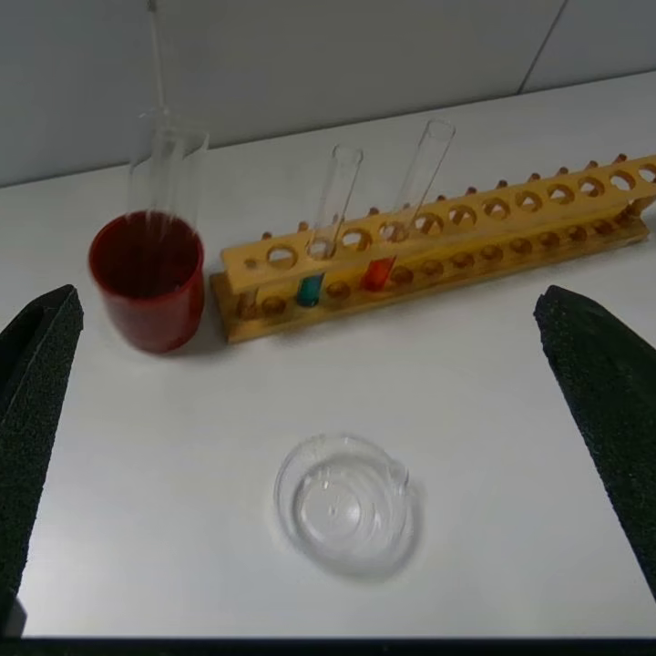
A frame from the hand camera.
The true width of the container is 4.4 in.
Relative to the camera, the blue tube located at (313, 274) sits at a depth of 17.0 in.
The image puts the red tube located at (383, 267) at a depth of 18.9 in.
